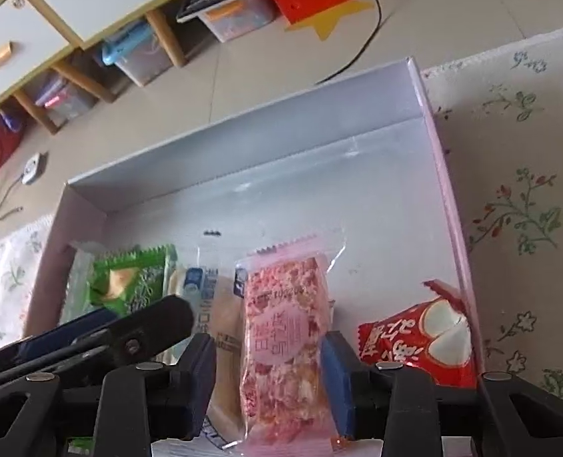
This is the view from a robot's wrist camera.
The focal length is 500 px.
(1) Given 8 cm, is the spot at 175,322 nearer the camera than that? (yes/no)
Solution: no
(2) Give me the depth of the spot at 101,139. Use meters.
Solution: 1.116 m
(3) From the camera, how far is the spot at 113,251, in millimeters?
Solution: 335 mm
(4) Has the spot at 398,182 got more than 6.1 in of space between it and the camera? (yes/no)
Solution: yes
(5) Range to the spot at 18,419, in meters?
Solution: 0.068 m
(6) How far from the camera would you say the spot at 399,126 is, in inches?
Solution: 10.9 in
